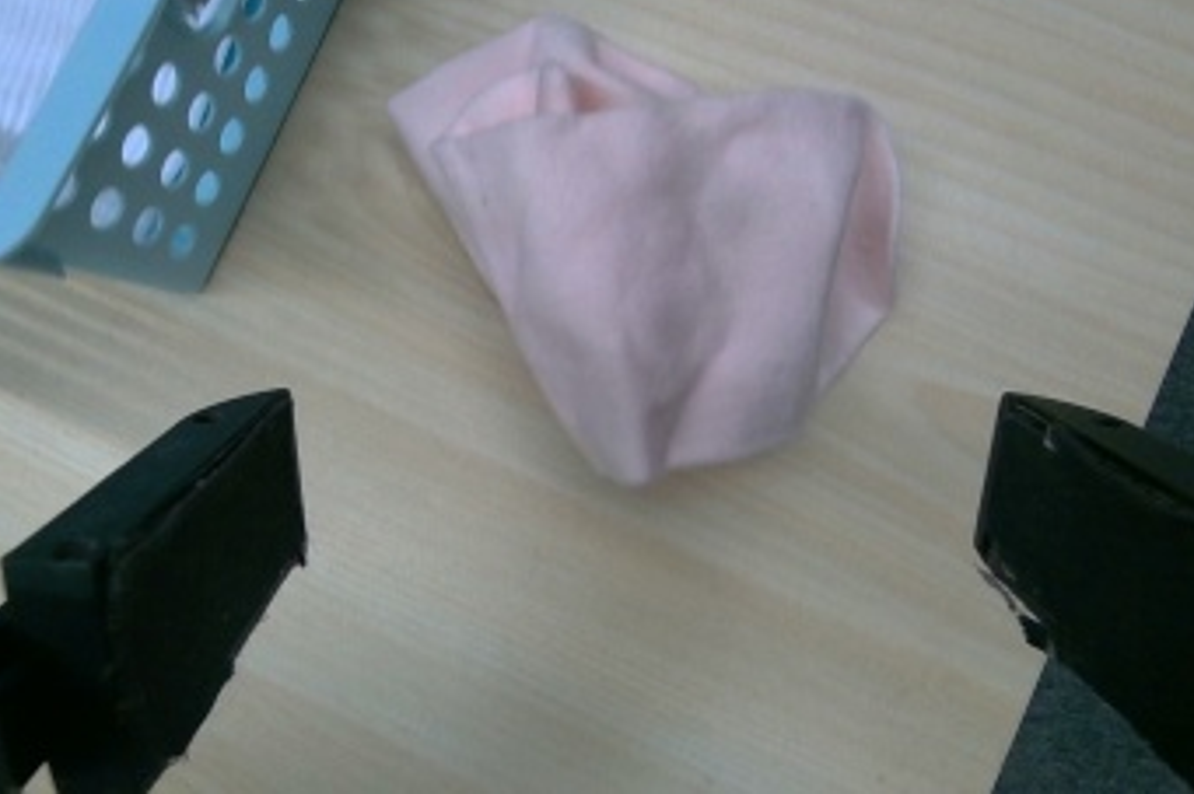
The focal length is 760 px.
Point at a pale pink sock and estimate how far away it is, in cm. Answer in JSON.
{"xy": [688, 285], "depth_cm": 18.5}
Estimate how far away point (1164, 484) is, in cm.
6.8
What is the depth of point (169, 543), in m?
0.065
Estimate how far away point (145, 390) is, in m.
0.217
